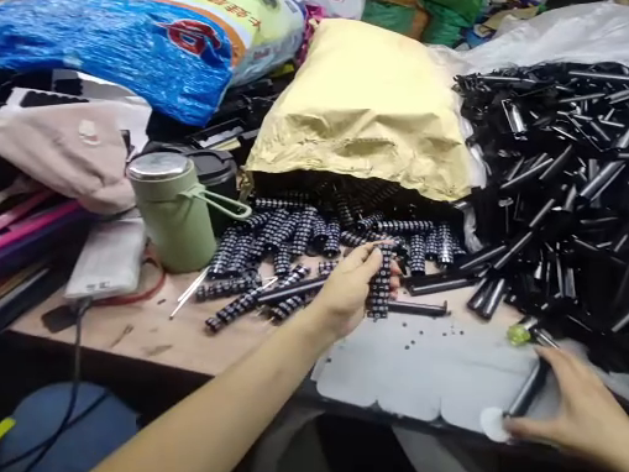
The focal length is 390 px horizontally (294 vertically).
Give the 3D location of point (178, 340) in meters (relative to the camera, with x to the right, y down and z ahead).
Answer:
(-0.149, 0.149, 0.539)

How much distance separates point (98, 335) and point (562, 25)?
45.18 inches

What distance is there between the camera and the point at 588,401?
1.290 ft

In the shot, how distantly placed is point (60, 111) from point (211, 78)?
25.4 centimetres

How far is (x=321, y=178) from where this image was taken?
0.695 metres

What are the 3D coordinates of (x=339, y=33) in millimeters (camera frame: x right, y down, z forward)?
(47, -606, 769)

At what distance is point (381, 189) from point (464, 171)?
143 mm

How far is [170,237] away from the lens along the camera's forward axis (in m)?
0.530

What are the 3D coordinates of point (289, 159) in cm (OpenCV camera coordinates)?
(-3.7, -15.2, 57.5)

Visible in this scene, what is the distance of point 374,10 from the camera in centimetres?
198.0

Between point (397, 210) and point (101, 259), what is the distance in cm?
41.7

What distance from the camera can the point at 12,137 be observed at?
18.25 inches

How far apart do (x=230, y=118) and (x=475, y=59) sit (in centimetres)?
64.6

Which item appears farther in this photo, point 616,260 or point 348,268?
point 616,260

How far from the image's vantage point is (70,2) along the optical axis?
2.022ft

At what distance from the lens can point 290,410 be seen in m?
0.621

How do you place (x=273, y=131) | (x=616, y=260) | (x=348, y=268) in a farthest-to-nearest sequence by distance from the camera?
(x=273, y=131) → (x=616, y=260) → (x=348, y=268)

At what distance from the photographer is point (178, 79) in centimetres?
63.5

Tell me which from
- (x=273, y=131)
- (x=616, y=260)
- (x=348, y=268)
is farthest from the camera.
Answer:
(x=273, y=131)

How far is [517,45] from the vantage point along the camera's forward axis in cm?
82.5

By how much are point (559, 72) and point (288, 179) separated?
0.591 metres
